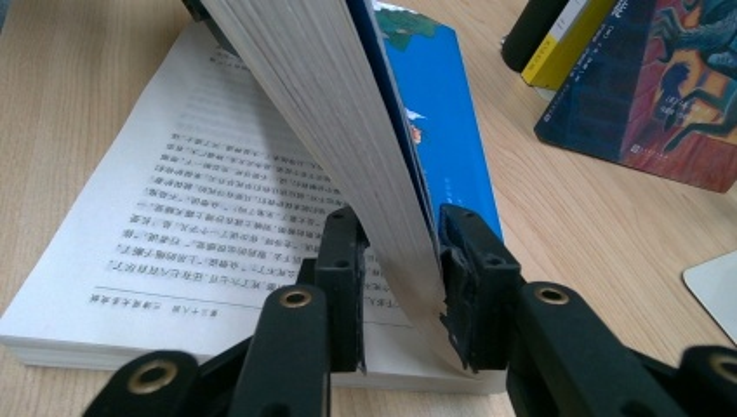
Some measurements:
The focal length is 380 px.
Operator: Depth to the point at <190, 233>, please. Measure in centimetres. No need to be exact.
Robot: 14 centimetres.
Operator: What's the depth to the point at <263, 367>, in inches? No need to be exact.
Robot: 2 inches.
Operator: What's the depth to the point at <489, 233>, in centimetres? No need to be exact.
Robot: 9 centimetres.
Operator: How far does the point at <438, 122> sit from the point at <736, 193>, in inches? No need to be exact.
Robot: 11 inches.
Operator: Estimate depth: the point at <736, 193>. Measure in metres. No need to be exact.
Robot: 0.30 metres.
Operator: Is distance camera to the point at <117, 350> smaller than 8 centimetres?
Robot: Nope.
